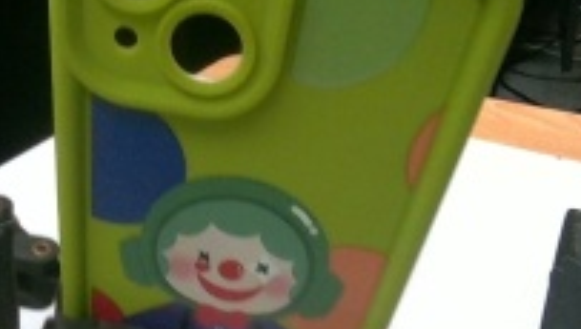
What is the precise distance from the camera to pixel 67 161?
12.1 cm

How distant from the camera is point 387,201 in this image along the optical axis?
122 millimetres

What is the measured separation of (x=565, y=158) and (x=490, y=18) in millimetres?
365

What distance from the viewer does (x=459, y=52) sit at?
107 mm

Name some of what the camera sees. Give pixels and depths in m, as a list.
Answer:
- green phone case (276, 150): 0.119 m

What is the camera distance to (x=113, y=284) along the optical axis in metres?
0.138

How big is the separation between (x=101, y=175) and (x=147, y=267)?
0.082 feet

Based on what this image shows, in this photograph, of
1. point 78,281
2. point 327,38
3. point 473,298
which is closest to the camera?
point 327,38

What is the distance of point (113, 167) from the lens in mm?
121

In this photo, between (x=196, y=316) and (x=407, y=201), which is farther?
(x=196, y=316)

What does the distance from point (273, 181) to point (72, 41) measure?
4.6 cm

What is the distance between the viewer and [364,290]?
0.134 meters

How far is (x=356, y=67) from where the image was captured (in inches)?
4.32

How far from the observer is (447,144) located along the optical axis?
0.115 meters

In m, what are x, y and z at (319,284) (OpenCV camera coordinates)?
(0.006, 0.026, 0.134)

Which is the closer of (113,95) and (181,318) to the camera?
(113,95)

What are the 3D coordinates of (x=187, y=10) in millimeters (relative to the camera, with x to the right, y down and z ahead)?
(-18, -26, 105)

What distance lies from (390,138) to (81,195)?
63mm
